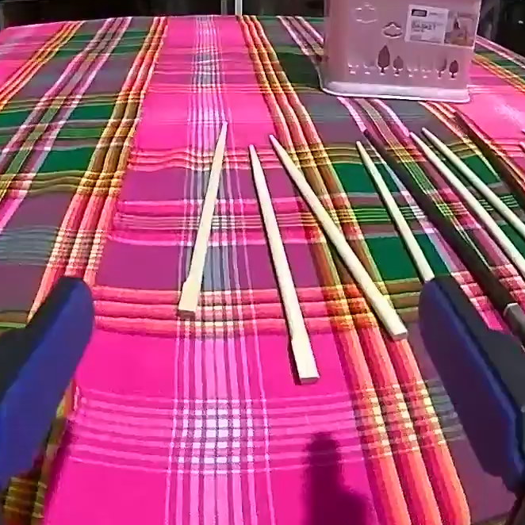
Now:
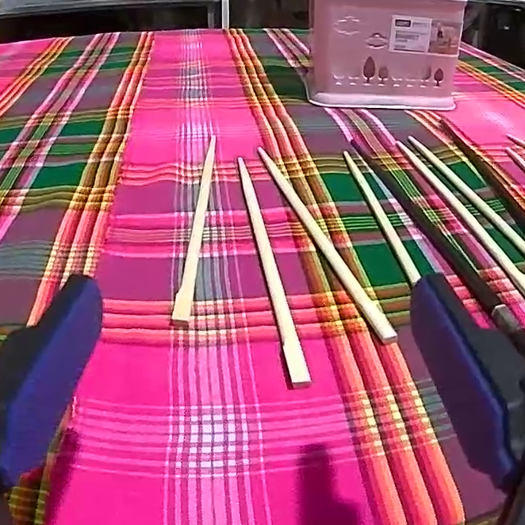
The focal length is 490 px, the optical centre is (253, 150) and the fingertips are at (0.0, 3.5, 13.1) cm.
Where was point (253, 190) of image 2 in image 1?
[264, 179]
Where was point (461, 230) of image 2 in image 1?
[473, 225]
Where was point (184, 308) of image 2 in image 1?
[191, 298]
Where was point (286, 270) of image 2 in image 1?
[296, 262]
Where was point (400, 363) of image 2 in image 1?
[409, 360]
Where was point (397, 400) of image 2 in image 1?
[406, 398]
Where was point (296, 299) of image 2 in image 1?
[306, 291]
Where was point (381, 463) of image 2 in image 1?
[387, 463]
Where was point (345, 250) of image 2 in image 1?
[356, 242]
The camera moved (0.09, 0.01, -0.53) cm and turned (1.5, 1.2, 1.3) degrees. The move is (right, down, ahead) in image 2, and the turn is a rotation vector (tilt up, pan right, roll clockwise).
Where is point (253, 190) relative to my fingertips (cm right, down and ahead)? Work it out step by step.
In image 1: (264, 179)
Lens distortion: small
With the camera's turn undone = (264, 179) rotated by (-1.5, -1.2, -1.3) degrees = (255, 192)
Disparity in x = 255 - 253 = 2 px, too small to triangulate
Estimated depth ~ 30.6 cm
Right of the camera = (x - centre x) * depth / focal length = (253 - 253) * 30.6 / 490 = 0.0 cm
Down from the camera = (y - centre y) * depth / focal length = (190 - 150) * 30.6 / 490 = 2.5 cm
Offset = (right, down, depth) - fingertips = (0.0, 2.5, 30.6) - (0.0, 3.5, 13.1) = (0.0, -1.0, 17.5) cm
Between the fingers? no
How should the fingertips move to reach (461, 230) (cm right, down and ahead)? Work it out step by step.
In image 1: (473, 225)
Lens distortion: too large to triangulate
Estimated depth ~ 26.6 cm
Right of the camera ~ 12.2 cm
Down from the camera ~ 4.7 cm
Offset = (right, down, depth) - fingertips = (12.2, 4.7, 26.6) - (0.0, 3.5, 13.1) = (12.2, 1.2, 13.5) cm
Between the fingers? no
